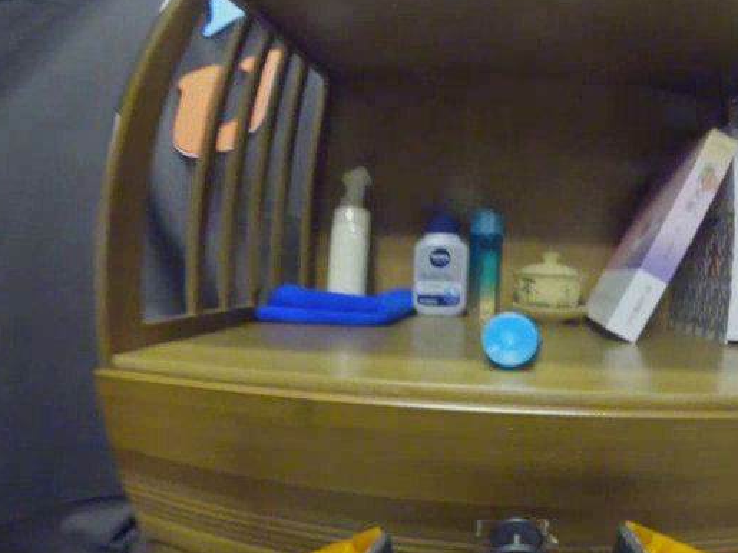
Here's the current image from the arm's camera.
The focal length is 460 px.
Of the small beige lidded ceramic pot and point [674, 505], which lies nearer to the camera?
Point [674, 505].

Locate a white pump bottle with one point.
[348, 235]

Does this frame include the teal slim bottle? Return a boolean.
True

